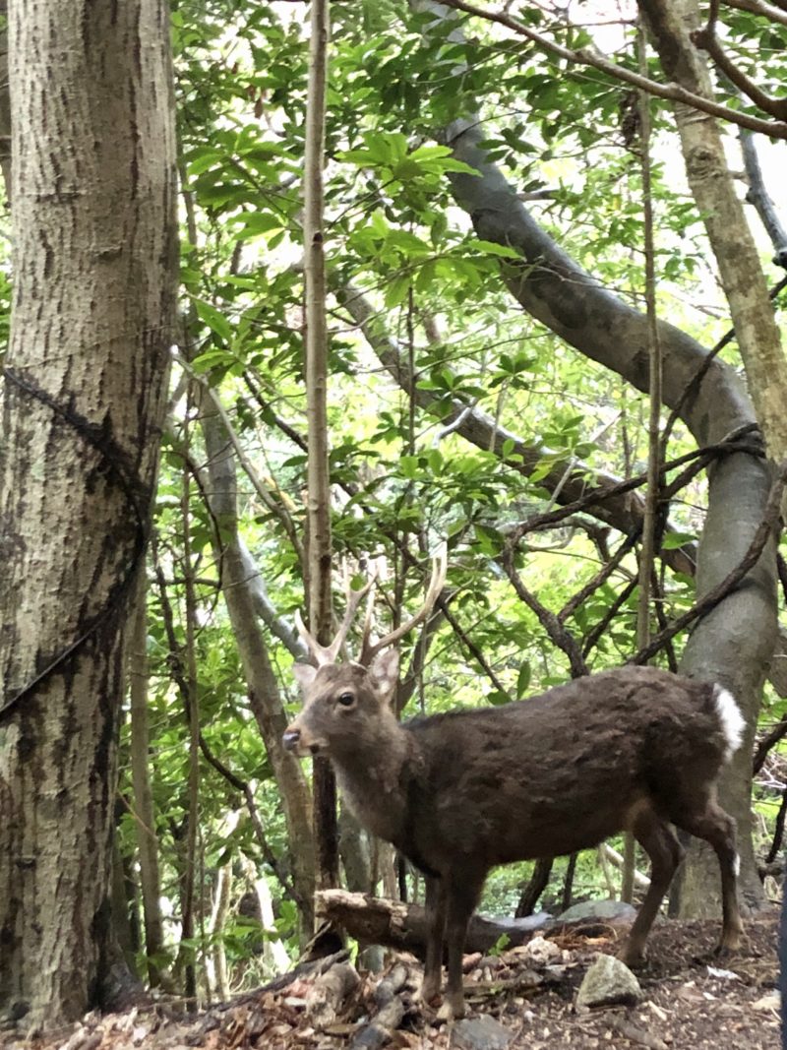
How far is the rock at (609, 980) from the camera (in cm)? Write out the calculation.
Edge pixels: (577, 993), (641, 993)
Real size ≈ 16.6 cm
Apparent size = 641 − 577 = 64 px
Focal length ≈ 1000 px
Distance = focal length × real size / apparent size = 1000 × 16.6 / 64 = 259.4 cm
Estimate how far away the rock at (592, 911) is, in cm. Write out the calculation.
Edge pixels: (560, 914), (635, 918)
Real size ≈ 25.0 cm
Apparent size = √((635 − 560)² + (918 − 914)²) = 75 px
Distance = focal length × real size / apparent size = 1000 × 25.0 / 75 = 333.3 cm
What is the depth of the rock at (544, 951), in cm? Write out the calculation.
Edge pixels: (526, 952), (563, 952)
Real size ≈ 11.0 cm
Apparent size = 563 − 526 = 37 px
Distance = focal length × real size / apparent size = 1000 × 11.0 / 37 = 297.3 cm
